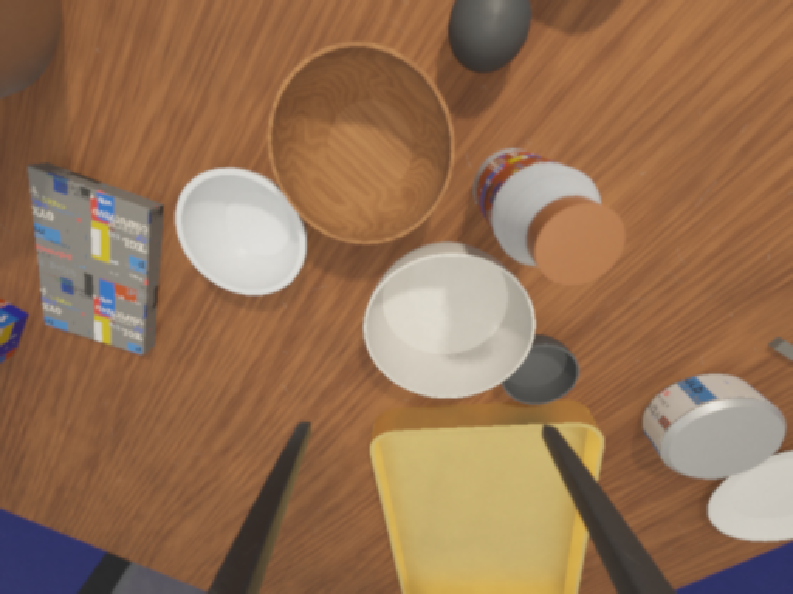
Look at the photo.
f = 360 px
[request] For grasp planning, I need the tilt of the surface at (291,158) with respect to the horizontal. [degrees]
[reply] 68 deg
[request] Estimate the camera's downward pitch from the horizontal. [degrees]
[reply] 63 deg
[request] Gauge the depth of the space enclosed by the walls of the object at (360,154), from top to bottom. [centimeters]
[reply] 4cm
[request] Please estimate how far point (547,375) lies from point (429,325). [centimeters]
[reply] 10cm
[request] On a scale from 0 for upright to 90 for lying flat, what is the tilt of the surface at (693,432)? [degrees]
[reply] 89 deg
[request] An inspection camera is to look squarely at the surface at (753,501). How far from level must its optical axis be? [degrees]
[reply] 90 deg
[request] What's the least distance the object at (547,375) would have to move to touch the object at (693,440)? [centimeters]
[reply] 8cm
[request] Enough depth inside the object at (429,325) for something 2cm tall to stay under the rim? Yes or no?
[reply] yes
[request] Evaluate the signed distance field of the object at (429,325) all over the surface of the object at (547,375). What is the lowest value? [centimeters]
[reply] 1cm
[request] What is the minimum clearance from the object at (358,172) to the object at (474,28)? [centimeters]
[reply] 2cm
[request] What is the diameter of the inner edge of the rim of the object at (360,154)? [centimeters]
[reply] 9cm
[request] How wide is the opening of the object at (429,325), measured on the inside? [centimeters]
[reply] 11cm
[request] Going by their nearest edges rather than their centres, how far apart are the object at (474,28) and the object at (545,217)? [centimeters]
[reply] 4cm
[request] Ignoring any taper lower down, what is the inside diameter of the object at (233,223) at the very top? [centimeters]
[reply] 8cm
